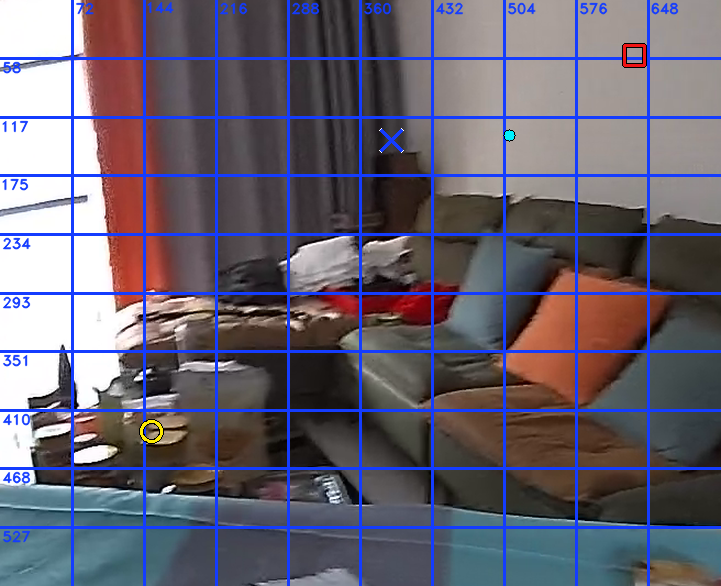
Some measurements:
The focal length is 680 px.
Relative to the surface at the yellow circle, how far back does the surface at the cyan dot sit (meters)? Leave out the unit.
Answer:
1.93
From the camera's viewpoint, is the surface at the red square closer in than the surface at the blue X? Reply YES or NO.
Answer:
YES
